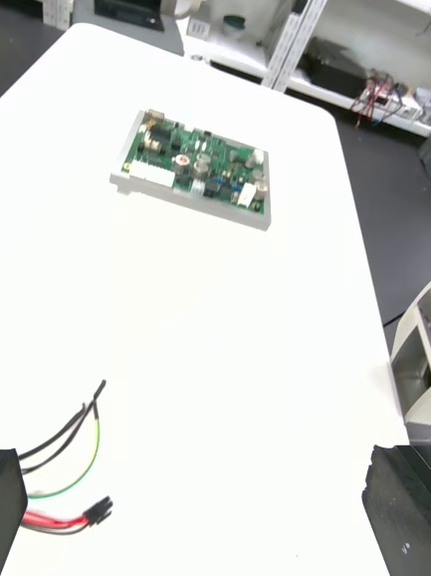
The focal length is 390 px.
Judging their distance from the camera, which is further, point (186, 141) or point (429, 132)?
point (429, 132)

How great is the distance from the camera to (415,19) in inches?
97.39

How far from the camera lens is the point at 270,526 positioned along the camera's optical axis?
1.334 feet

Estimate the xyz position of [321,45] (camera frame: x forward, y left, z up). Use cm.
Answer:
(259.9, -70.7, 162.8)

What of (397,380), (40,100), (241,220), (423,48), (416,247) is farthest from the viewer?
(423,48)

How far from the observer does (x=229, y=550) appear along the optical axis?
1.249 ft

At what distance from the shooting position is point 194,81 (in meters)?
0.996

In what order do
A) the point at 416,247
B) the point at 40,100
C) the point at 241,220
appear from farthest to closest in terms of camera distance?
1. the point at 416,247
2. the point at 40,100
3. the point at 241,220

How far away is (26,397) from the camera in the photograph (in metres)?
0.408

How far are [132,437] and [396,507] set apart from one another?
36.7 centimetres

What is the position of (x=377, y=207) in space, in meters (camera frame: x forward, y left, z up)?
(2.224, -0.918, 0.455)

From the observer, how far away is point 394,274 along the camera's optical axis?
1.913 meters

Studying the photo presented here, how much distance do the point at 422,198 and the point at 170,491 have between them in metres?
2.582

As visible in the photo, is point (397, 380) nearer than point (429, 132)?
Yes

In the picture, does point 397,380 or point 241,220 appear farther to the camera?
point 397,380

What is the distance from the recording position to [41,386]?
420mm

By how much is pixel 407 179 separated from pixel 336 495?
8.391 feet

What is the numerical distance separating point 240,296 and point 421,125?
2.773 meters

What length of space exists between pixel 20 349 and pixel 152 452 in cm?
18.9

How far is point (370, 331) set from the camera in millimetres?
637

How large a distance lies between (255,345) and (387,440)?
0.697 feet

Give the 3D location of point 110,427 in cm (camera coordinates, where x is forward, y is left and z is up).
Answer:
(41.7, 11.2, -15.0)

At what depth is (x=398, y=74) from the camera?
8.962 ft
